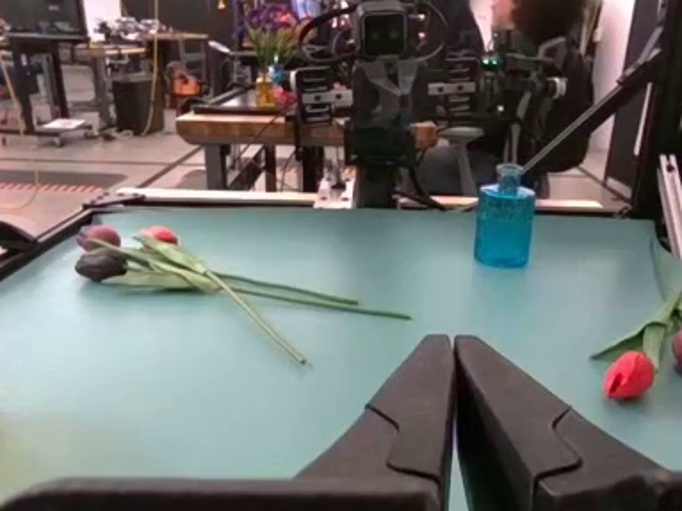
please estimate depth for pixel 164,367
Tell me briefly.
446 millimeters or so.
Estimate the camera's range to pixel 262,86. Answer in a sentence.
I'd say 2106 millimeters.
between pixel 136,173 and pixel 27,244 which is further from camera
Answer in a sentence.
Pixel 136,173 is further.
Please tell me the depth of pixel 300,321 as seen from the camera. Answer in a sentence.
That's 509 millimeters.
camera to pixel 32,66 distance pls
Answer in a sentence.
It's about 5408 millimeters away.
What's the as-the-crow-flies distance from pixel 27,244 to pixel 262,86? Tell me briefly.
Close to 1573 millimeters.
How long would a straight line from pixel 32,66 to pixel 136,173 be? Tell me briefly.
Estimated: 1816 millimeters.
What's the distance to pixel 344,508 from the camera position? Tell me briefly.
About 34 millimeters from the camera.
